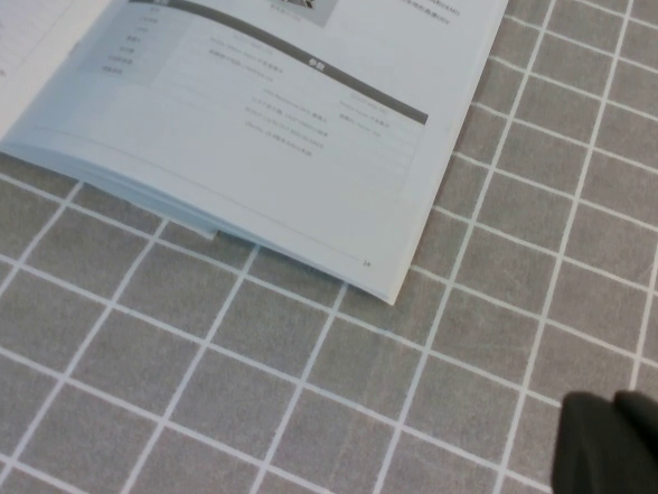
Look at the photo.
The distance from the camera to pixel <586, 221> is 369 millimetres.
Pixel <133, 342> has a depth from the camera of 314 millimetres.
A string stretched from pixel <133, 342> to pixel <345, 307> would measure 100 millimetres.
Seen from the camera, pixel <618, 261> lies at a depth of 358 millimetres.
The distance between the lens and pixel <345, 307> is 331 millimetres.
